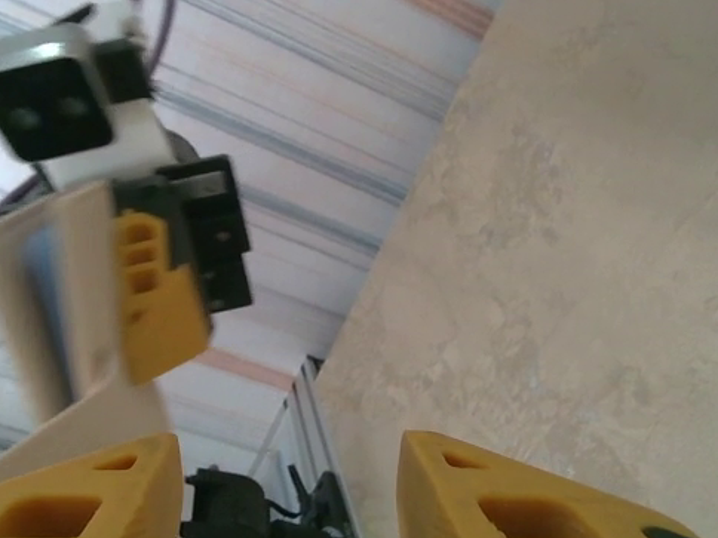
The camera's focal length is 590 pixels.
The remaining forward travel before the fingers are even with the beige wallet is 3.7 centimeters.
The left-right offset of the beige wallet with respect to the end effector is 4.9 centimeters left.
